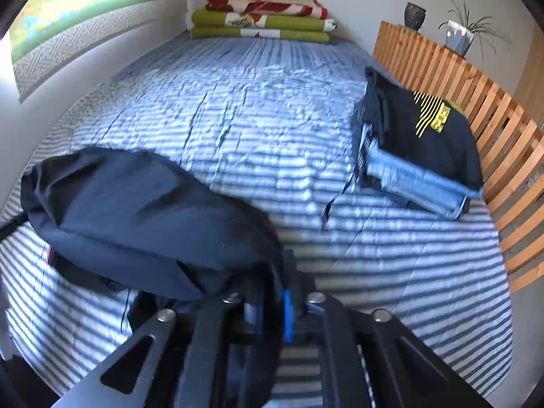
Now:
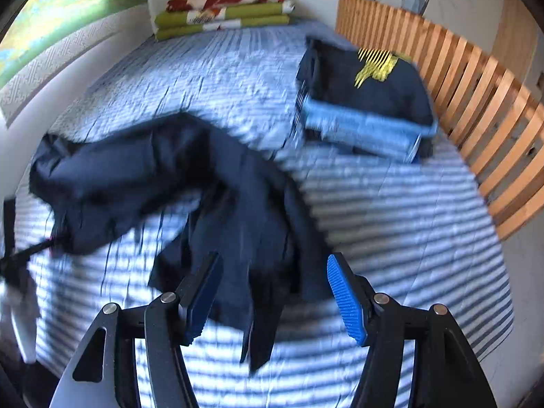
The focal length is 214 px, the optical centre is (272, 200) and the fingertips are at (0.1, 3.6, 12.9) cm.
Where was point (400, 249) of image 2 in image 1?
[437, 305]
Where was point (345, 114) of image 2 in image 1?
[407, 168]
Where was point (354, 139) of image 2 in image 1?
[410, 193]
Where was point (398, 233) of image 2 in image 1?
[436, 290]
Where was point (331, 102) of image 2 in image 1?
[397, 154]
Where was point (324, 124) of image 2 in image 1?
[386, 174]
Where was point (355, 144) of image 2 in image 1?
[411, 198]
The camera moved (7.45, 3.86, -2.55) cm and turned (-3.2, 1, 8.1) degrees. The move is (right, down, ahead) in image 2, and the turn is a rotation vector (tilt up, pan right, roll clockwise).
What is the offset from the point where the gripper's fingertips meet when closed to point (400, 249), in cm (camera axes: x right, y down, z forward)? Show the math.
In image 1: (437, 305)
Lens distortion: too large to triangulate
Estimated depth ~ 24.4 cm
Right of the camera ~ 17.2 cm
Down from the camera ~ 6.6 cm
From the fingertips = (right, down, depth) - fingertips = (17.2, 6.6, 24.4) - (0.1, 3.6, 12.9) = (17.1, 3.0, 11.5) cm
If I closed now, would that point be between the fingertips? no
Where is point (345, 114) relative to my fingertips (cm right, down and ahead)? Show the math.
In image 1: (407, 168)
Lens distortion: too large to triangulate
Estimated depth ~ 28.8 cm
Right of the camera ~ 10.9 cm
Down from the camera ~ -12.8 cm
From the fingertips = (right, down, depth) - fingertips = (10.9, -12.8, 28.8) - (0.1, 3.6, 12.9) = (10.8, -16.4, 15.9) cm
If I closed now, would that point be between the fingertips? no
